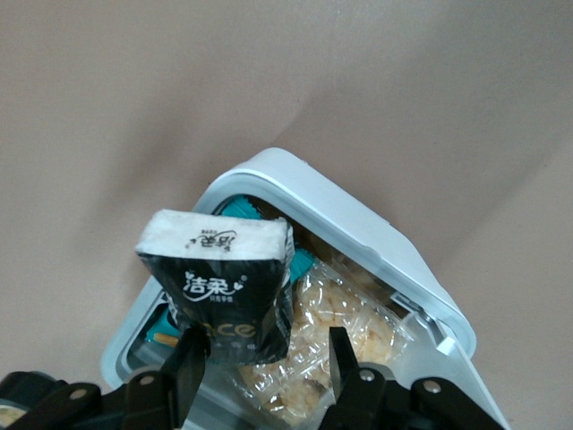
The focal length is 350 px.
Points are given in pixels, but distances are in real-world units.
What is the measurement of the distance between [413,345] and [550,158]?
177 millimetres

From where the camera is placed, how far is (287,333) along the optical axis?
0.529ft

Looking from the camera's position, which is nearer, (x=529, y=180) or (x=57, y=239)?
(x=529, y=180)

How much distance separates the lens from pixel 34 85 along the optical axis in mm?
254

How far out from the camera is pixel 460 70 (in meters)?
0.230

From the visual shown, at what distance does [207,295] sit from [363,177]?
167mm

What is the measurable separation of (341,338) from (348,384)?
33 mm

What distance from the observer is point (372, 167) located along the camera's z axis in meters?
0.254

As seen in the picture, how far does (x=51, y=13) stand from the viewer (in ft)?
0.781

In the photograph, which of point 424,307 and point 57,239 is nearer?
point 424,307

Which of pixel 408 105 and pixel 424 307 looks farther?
pixel 408 105

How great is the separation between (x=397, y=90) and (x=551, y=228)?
0.518ft

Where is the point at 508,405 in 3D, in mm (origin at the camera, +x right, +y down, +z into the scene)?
(200, 173, 313)

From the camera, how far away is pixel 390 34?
22.6 centimetres

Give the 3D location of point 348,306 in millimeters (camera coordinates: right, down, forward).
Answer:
(31, 47, 181)

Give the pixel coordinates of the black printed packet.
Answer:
[219,270]

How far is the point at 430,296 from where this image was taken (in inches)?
5.91

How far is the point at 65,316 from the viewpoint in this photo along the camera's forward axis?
32.0 centimetres
